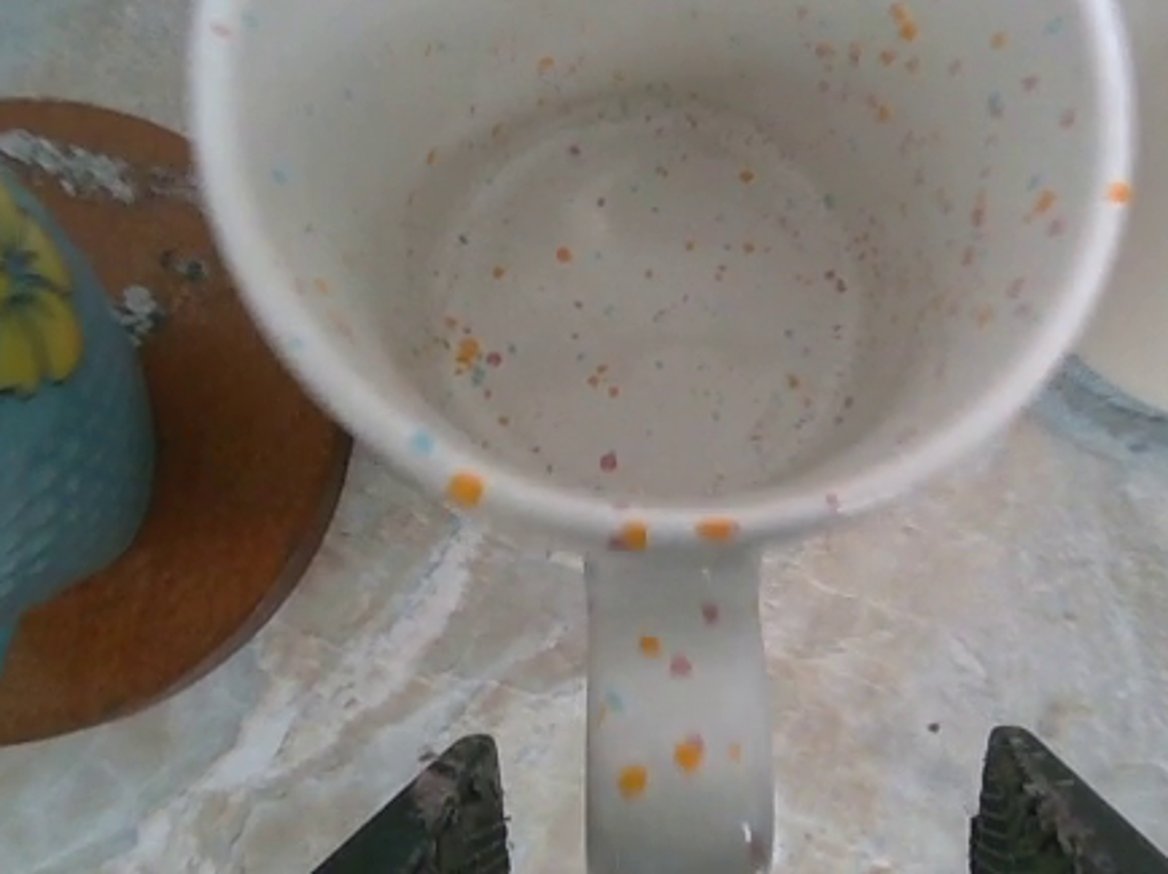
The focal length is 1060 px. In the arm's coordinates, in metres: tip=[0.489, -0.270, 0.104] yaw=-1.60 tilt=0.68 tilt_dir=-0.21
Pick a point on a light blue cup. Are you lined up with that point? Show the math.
Light blue cup: at (9, 407)
Spot straight below the gripper: (739, 788)
Offset right in the picture ≈ -0.073 m
Offset up in the picture ≈ 0.037 m
Picture right, in the arm's axes = (cos(yaw), sin(yaw)) = (cos(-1.60), sin(-1.60)) = (-0.029, -1.000)
Picture up, in the arm's axes = (-sin(yaw), cos(yaw)) = (1.000, -0.029)
Move = offset right × picture right + offset up × picture up = -0.073 × (-0.029, -1.000) + 0.037 × (1.000, -0.029) = (0.039, 0.072) m
New position = tip + move = (0.489, -0.270) + (0.039, 0.072) = (0.528, -0.198) m
Distance to move = √(0.039² + 0.072²) = 0.082 m
Lined up (within 0.02 m)? 0.082 ≥ 0.02, so no
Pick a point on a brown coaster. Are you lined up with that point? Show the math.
Brown coaster: at (248, 455)
Spot straight below the gripper: (739, 788)
Offset right in the picture ≈ -0.070 m
Offset up in the picture ≈ 0.043 m
Picture right, in the arm's axes = (cos(yaw), sin(yaw)) = (cos(-1.60), sin(-1.60)) = (-0.029, -1.000)
Picture up, in the arm's axes = (-sin(yaw), cos(yaw)) = (1.000, -0.029)
Move = offset right × picture right + offset up × picture up = -0.070 × (-0.029, -1.000) + 0.043 × (1.000, -0.029) = (0.045, 0.069) m
New position = tip + move = (0.489, -0.270) + (0.045, 0.069) = (0.534, -0.201) m
Distance to move = √(0.045² + 0.069²) = 0.082 m
Lined up (within 0.02 m)? 0.082 ≥ 0.02, so no
